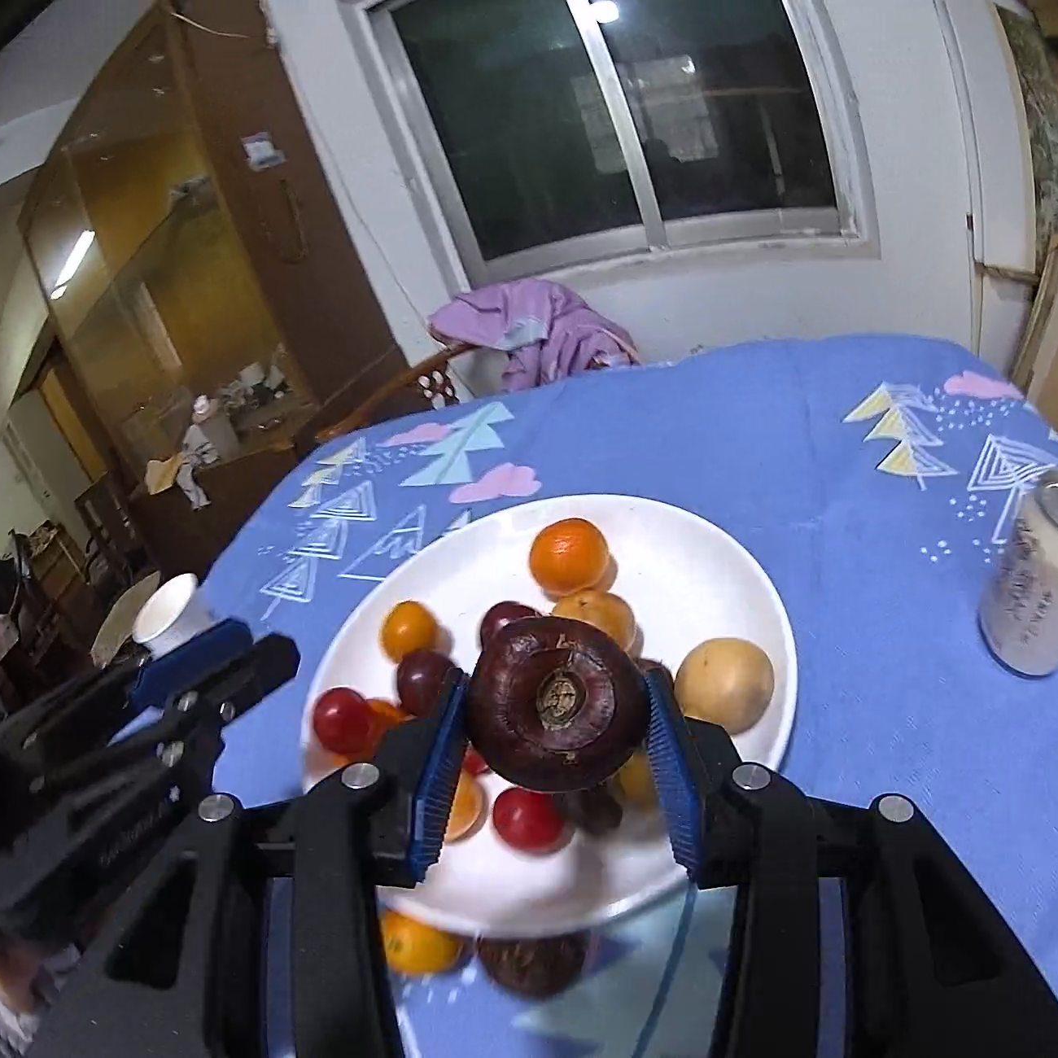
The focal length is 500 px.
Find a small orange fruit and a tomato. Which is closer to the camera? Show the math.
Small orange fruit: pixel (570, 553), depth: about 27.2 cm
Tomato: pixel (530, 824), depth: about 17.5 cm
Depths: 17.5 < 27.2
Answer: tomato
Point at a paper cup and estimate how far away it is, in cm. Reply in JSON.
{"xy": [177, 611], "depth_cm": 30.4}
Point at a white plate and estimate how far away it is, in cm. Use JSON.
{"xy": [688, 582], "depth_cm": 26.9}
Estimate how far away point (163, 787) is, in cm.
8.1
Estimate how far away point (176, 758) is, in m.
0.090
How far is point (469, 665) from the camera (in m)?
0.283
